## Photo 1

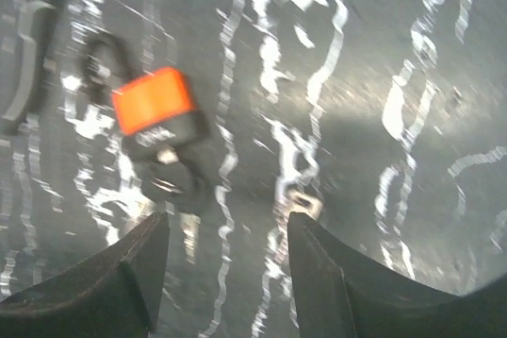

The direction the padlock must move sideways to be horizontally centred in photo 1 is right.
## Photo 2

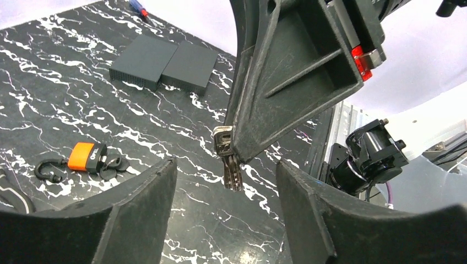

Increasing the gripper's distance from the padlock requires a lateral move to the right.
